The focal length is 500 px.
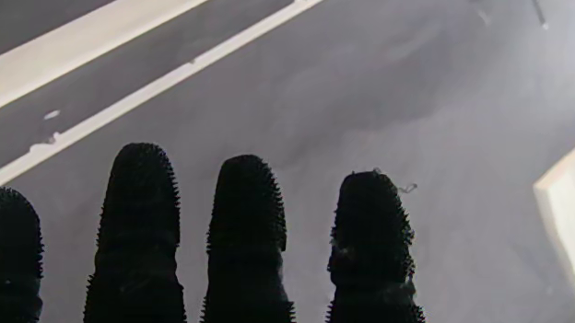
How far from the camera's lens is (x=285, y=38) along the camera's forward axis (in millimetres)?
588

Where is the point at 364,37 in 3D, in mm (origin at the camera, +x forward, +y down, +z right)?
(652, -156, 94)

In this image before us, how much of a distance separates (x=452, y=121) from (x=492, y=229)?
0.18m

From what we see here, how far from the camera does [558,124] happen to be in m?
0.88

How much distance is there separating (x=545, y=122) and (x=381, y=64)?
352 millimetres

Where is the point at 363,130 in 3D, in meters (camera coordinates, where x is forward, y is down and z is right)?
(0.657, -0.039, 0.094)

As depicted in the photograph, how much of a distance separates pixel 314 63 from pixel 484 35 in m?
0.30

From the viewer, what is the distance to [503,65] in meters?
0.80

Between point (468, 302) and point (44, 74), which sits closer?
point (44, 74)

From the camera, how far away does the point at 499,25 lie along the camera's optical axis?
0.79 metres

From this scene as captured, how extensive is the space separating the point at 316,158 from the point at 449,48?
0.27 meters

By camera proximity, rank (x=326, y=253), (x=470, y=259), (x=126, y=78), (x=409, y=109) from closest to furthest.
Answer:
(x=126, y=78), (x=326, y=253), (x=409, y=109), (x=470, y=259)

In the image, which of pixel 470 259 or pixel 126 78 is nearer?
pixel 126 78

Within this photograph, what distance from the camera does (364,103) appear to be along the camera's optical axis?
0.66 m

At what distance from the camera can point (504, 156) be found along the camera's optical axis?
2.639 ft

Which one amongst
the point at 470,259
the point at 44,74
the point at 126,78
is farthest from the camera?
the point at 470,259

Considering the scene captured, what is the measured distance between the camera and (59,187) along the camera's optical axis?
1.491 ft

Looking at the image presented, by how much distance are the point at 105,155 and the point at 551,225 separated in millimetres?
736

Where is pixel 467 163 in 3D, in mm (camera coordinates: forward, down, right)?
(762, 3, 257)

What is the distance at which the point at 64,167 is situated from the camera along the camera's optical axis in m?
0.46

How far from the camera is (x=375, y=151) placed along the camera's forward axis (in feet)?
2.20

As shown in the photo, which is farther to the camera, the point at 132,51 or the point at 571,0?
the point at 571,0
